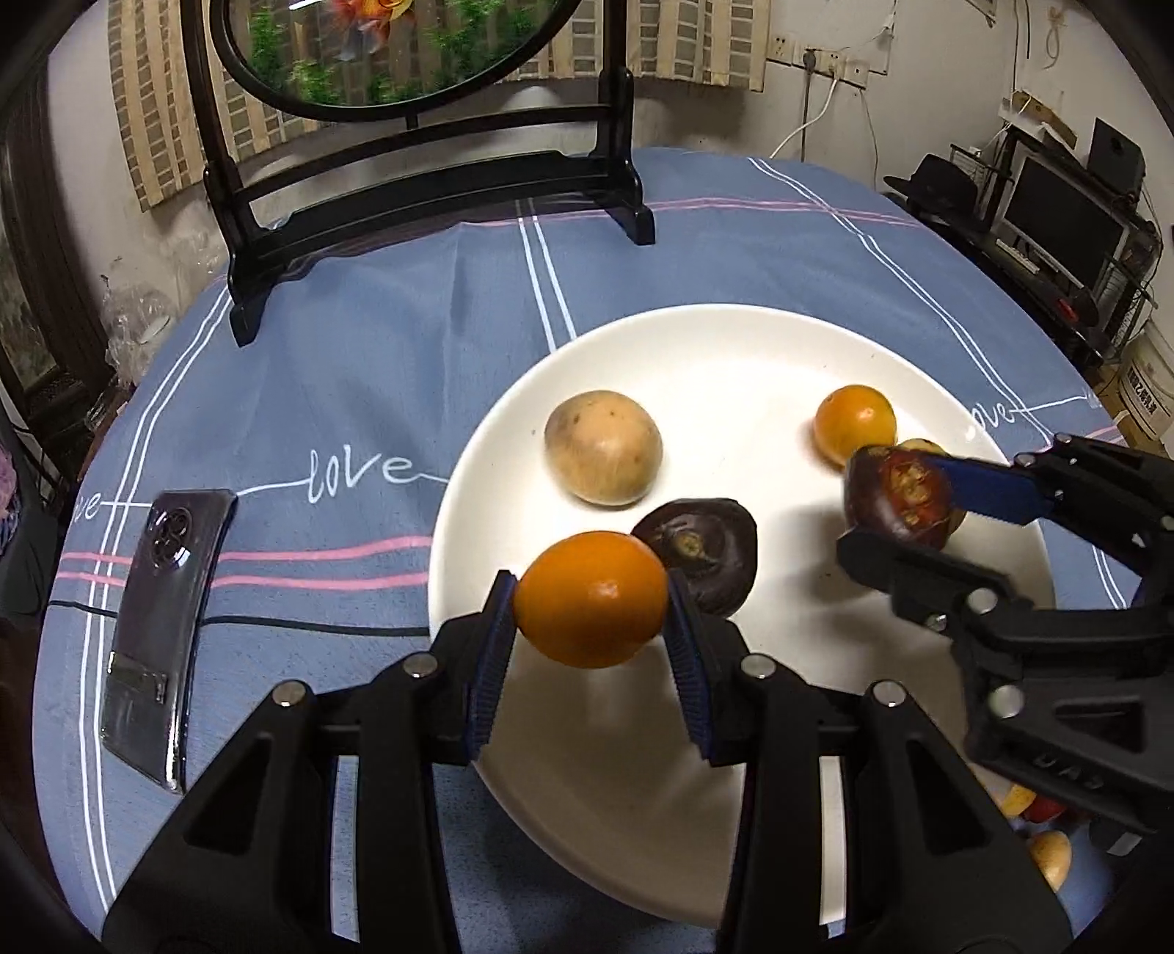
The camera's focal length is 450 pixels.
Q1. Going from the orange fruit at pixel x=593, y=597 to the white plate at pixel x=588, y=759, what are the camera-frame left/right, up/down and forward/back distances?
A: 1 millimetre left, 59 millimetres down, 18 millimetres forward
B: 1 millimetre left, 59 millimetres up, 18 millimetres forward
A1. A

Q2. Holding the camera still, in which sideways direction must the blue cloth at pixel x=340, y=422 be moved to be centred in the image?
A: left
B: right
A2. B

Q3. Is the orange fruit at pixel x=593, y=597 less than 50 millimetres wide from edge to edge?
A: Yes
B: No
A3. A

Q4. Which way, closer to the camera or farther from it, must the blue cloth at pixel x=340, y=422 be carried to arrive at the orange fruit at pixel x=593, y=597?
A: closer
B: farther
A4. A

